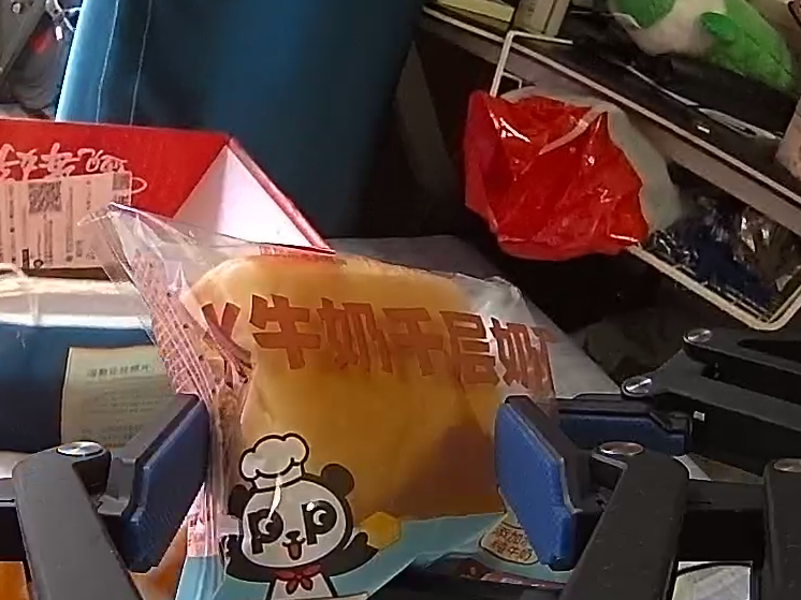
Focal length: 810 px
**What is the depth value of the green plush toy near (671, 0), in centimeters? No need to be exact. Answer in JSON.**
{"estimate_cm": 68}

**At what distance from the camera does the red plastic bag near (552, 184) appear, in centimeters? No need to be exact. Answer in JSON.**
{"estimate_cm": 63}

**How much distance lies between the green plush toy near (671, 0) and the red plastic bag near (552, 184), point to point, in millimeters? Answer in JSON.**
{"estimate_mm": 227}

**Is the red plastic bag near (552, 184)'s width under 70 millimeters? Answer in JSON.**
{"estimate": false}

